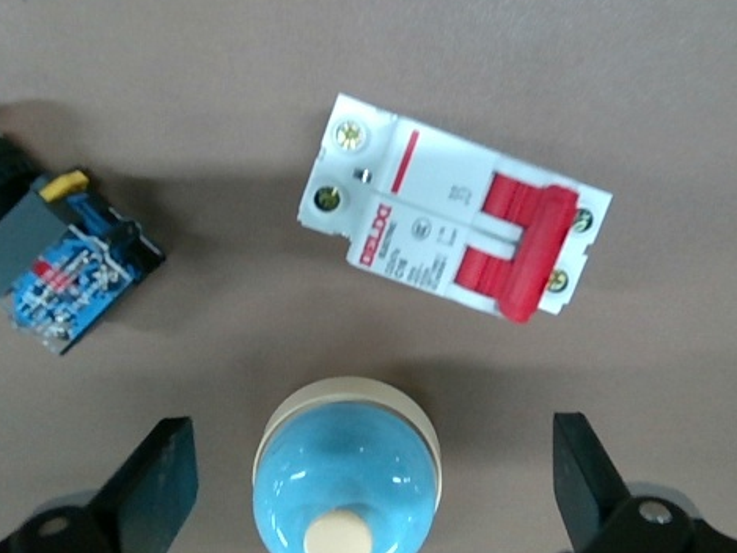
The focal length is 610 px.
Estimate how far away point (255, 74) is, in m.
0.193
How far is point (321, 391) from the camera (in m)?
0.202
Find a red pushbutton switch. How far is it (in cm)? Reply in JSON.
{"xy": [18, 234], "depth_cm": 17.1}
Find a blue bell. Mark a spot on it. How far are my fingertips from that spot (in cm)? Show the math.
Where the fingertips would meet: at (373, 426), depth ~ 16.4 cm
Blue bell: at (344, 487), depth ~ 17.8 cm
Forward = object depth - fingertip depth = 17.8 - 16.4 = 1.4 cm
Right of the fingertips ~ -0.9 cm
Down from the fingertips ~ 2.3 cm
Straight-line distance = sqrt(forward**2 + right**2 + down**2) = sqrt(1.4**2 + (-0.9)**2 + 2.3**2) = 2.8 cm
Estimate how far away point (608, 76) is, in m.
0.196
